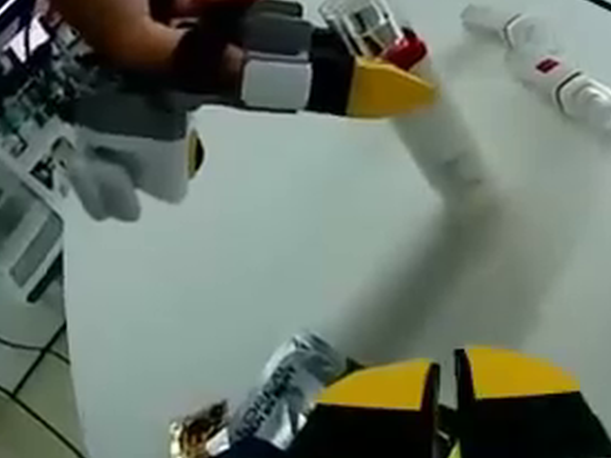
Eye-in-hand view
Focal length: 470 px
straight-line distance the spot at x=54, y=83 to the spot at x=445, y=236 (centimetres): 359.6
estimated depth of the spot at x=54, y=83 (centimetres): 308.4
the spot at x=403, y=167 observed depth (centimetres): 37.5
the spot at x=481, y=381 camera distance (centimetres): 9.2
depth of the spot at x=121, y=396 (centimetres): 42.3
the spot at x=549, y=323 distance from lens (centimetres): 22.2
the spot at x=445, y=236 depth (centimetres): 30.4
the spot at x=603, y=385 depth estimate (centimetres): 18.4
